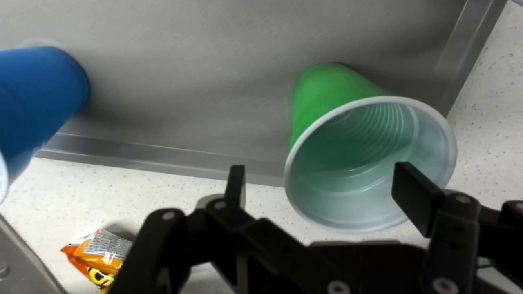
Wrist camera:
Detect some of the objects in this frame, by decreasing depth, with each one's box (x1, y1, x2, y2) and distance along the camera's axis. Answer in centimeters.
1. orange snack bag: [61, 229, 132, 292]; 30.5 cm
2. gray metal tray: [0, 0, 506, 185]; 26.0 cm
3. blue plastic cup: [0, 47, 89, 203]; 19.7 cm

